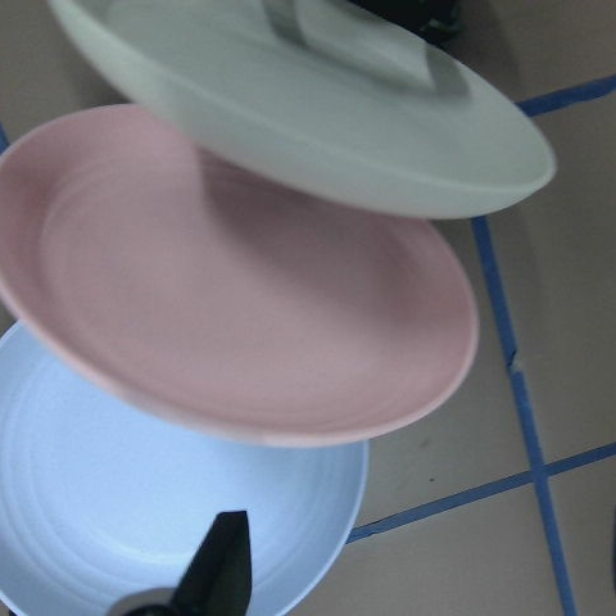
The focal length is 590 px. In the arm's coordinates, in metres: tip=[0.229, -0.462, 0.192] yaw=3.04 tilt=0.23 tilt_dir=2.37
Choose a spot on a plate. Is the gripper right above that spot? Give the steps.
Plate: pixel (96, 497)
Where the gripper would land: (386, 431)
Offset right in the picture ≈ -0.133 m
Offset up in the picture ≈ -0.072 m
Picture right, in the arm's axes = (cos(yaw), sin(yaw)) = (cos(3.04), sin(3.04)) = (-0.995, 0.101)
Picture up, in the arm's axes = (-sin(yaw), cos(yaw)) = (-0.101, -0.995)
Move = offset right × picture right + offset up × picture up = -0.133 × (-0.995, 0.101) + (-0.072) × (-0.101, -0.995) = (0.140, 0.058) m
Target = tip + move = (0.229, -0.462) + (0.140, 0.058) = (0.369, -0.404) m
Distance to move = √(0.140² + 0.058²) = 0.152 m
Lined up (within 0.02 m)? 0.152 ≥ 0.02, so no
